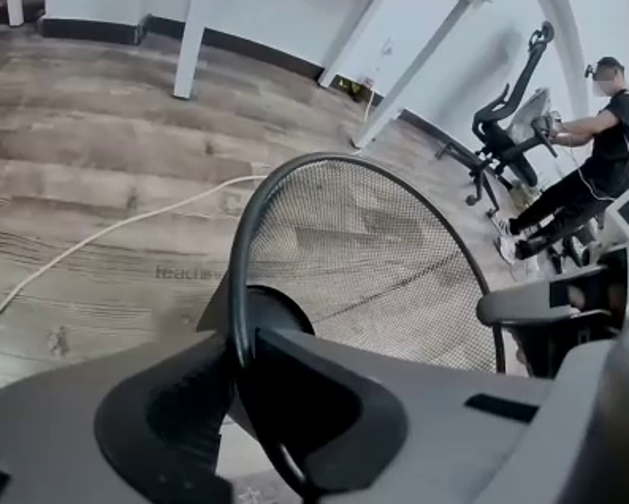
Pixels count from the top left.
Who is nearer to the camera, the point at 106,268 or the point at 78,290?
The point at 78,290

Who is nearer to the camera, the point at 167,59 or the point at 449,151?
The point at 167,59

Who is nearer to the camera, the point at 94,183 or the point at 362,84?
The point at 94,183

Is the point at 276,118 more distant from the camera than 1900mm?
Nope

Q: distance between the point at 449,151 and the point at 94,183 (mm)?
About 2013mm

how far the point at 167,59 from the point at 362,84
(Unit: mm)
About 1113mm

